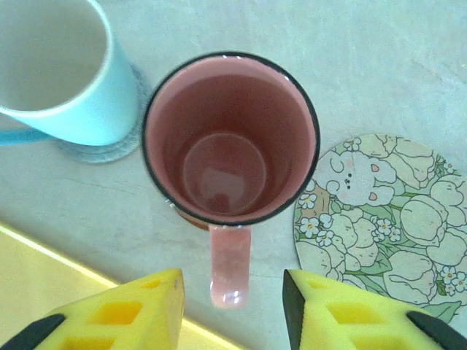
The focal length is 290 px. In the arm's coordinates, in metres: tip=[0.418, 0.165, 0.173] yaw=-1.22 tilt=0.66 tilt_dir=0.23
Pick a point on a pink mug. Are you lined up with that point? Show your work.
Pink mug: pixel (230, 138)
Spot straight below the gripper: (226, 268)
Gap right in the image: about 0.011 m
Gap up in the image: about 0.100 m
Image right, in the arm's axes = (cos(yaw), sin(yaw)) = (cos(-1.22), sin(-1.22)) = (0.344, -0.939)
Image up, in the arm's axes = (-sin(yaw), cos(yaw)) = (0.939, 0.344)
Move = gap right * image right + gap up * image up = 0.011 * (0.344, -0.939) + 0.100 * (0.939, 0.344) = (0.098, 0.024) m
Target = tip + move = (0.418, 0.165) + (0.098, 0.024) = (0.516, 0.189) m
Distance to move = sqrt(0.098^2 + 0.024^2) = 0.101 m
Lined up (within 0.02 m)? 0.101 >= 0.02, so no
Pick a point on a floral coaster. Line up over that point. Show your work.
Floral coaster: pixel (387, 219)
Spot straight below the gripper: (226, 268)
Gap right in the image: about 0.156 m
Gap up in the image: about 0.028 m
Image right, in the arm's axes = (cos(yaw), sin(yaw)) = (cos(-1.22), sin(-1.22)) = (0.344, -0.939)
Image up, in the arm's axes = (-sin(yaw), cos(yaw)) = (0.939, 0.344)
Move = gap right * image right + gap up * image up = 0.156 * (0.344, -0.939) + 0.028 * (0.939, 0.344) = (0.080, -0.137) m
Target = tip + move = (0.418, 0.165) + (0.080, -0.137) = (0.498, 0.028) m
Distance to move = sqrt(0.080^2 + (-0.137)^2) = 0.159 m
Lined up to begin with (within 0.02 m)? 0.159 >= 0.02, so no
